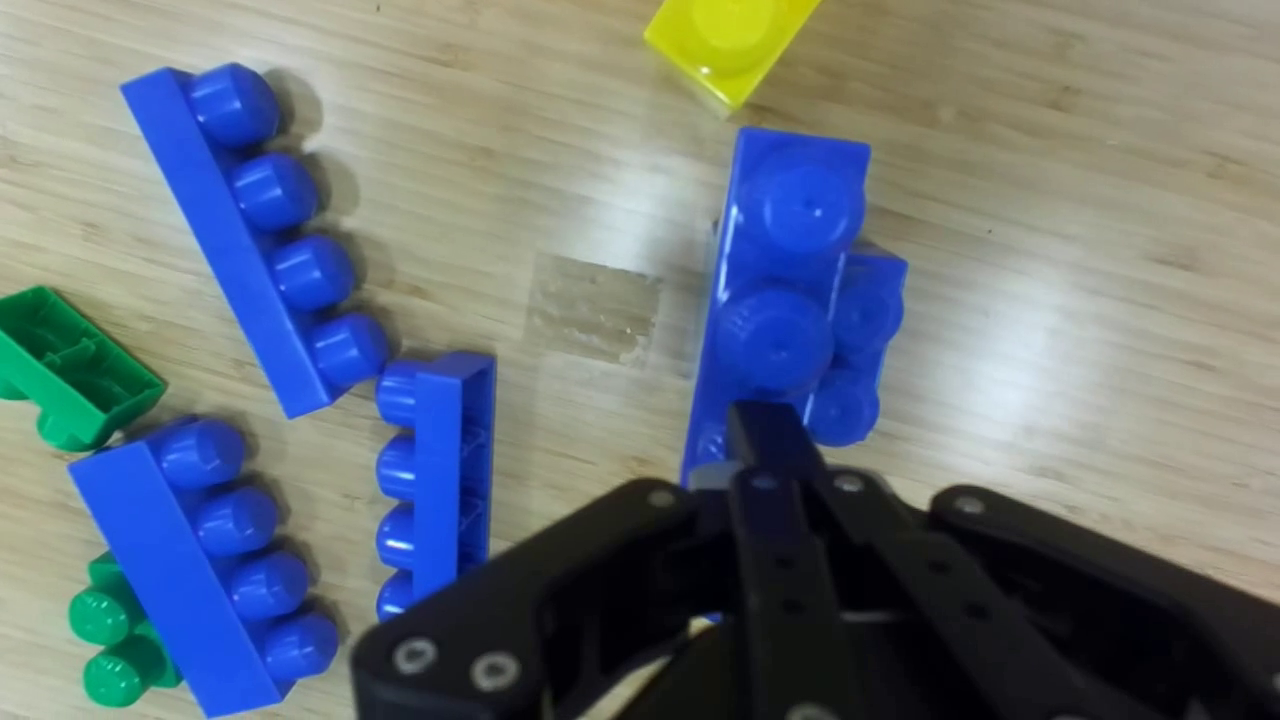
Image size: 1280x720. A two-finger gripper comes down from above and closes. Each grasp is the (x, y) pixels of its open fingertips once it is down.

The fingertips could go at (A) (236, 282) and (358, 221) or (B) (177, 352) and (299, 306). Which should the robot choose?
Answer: A

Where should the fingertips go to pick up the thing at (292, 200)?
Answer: [[250, 364], [427, 300]]

